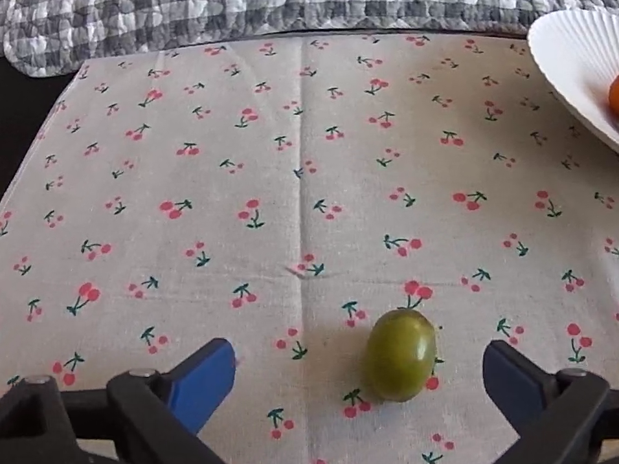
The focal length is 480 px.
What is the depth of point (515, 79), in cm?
31.8
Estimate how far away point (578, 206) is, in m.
0.246
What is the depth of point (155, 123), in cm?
28.5
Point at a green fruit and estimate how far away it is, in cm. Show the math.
Location: (400, 345)
Edge pixels: (391, 400), (409, 309)
Apparent size = sqrt((409 - 391)^2 + (400 - 309)^2) = 93 px
True size: about 3.5 cm
Depth = focal length * true size / apparent size = 480 * 3.5 / 93 = 18.1 cm
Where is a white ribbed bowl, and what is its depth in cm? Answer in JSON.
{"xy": [580, 50], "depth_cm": 30.8}
